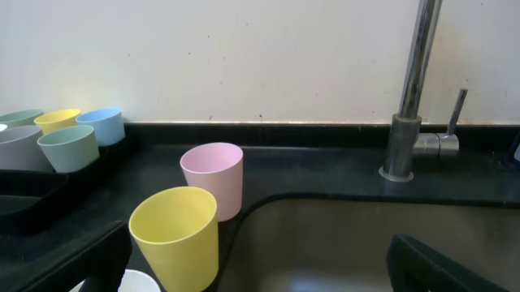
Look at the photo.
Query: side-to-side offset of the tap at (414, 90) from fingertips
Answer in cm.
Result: Right: 19.8 centimeters
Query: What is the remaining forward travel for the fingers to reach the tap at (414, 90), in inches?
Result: 10.8 inches
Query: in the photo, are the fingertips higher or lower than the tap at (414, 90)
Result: Lower
